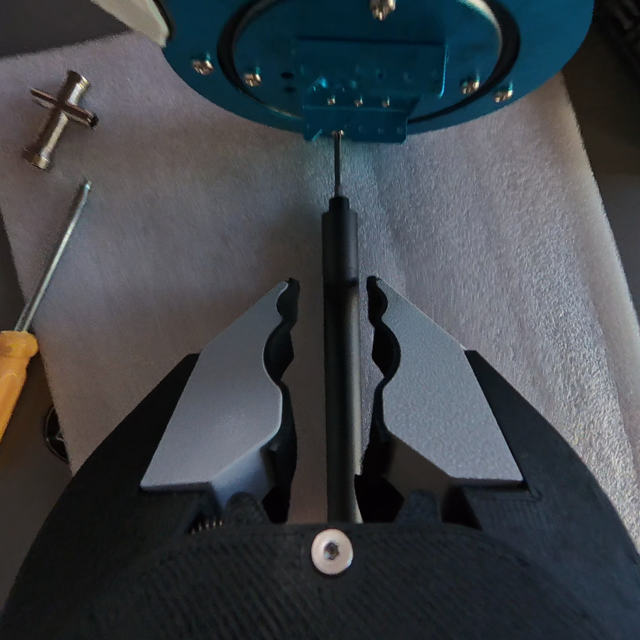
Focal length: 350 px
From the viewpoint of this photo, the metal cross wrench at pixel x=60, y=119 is 15.9 centimeters away.
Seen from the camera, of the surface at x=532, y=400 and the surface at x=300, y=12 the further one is the surface at x=532, y=400.
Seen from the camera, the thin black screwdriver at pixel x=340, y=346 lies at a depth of 15.3 centimeters.
